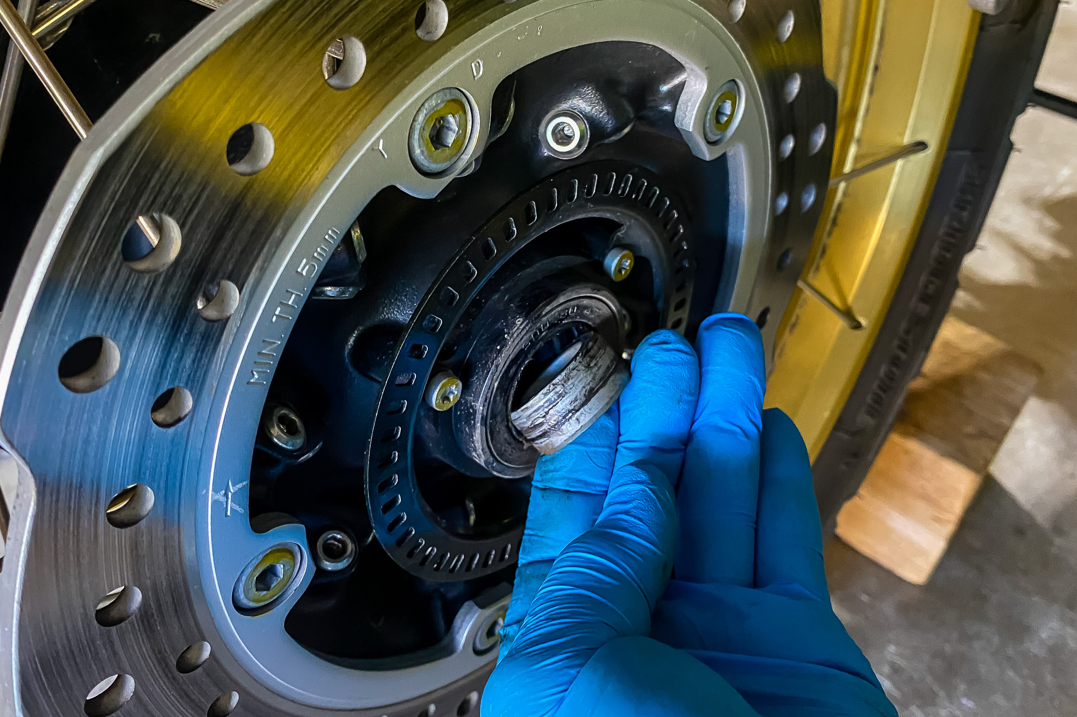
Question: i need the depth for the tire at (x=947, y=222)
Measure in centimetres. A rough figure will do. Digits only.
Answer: 65

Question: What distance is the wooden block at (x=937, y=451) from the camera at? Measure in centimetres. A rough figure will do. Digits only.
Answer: 80

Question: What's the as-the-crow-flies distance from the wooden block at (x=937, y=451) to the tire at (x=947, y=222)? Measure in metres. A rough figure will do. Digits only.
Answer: 0.20

